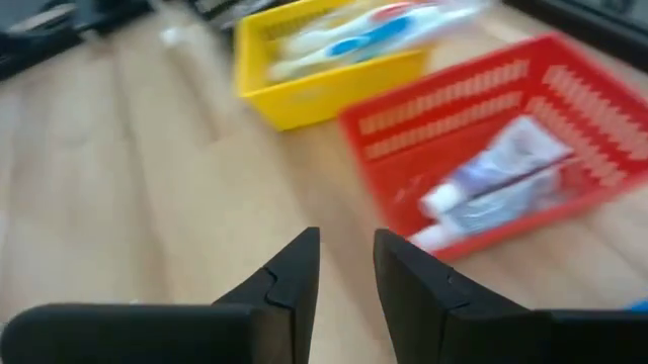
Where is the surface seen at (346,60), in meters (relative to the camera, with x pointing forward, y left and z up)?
(0.262, -0.020, 0.100)

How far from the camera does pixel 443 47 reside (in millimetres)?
309

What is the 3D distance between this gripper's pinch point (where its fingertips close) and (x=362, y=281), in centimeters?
11.0

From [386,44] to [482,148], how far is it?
102 mm

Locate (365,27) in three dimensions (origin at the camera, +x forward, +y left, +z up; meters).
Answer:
(0.253, -0.034, 0.121)

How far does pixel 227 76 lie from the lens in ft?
1.167

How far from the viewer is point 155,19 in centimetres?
46.7

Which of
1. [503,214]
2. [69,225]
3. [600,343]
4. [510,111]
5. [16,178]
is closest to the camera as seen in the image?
[600,343]

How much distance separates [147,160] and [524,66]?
32.3cm

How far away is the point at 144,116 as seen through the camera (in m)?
0.350

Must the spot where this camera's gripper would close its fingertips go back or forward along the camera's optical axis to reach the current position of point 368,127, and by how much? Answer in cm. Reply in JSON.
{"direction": "forward", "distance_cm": 11.7}

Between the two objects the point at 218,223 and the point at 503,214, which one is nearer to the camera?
the point at 503,214

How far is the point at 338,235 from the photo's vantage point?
229 mm

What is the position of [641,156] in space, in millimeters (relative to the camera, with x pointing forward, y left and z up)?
(176, -173, 15)

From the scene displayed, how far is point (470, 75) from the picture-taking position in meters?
0.220

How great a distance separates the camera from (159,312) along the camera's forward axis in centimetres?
3.4

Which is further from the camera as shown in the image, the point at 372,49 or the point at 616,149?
the point at 372,49

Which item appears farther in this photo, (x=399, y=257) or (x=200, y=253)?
(x=200, y=253)

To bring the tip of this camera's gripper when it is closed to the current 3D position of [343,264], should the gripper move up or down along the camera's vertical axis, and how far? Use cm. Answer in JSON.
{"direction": "down", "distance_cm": 3.4}

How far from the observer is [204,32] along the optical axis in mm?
417

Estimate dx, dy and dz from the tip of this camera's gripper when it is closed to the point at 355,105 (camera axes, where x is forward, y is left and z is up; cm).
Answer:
(10.5, -1.2, 7.0)

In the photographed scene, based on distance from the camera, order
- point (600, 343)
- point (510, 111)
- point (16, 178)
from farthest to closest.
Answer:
point (16, 178) > point (510, 111) > point (600, 343)

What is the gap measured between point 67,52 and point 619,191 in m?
0.633

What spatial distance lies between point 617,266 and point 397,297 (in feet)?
0.590

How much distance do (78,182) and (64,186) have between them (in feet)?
0.051

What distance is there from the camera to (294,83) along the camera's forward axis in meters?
0.239

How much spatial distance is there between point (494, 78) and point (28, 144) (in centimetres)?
47.5
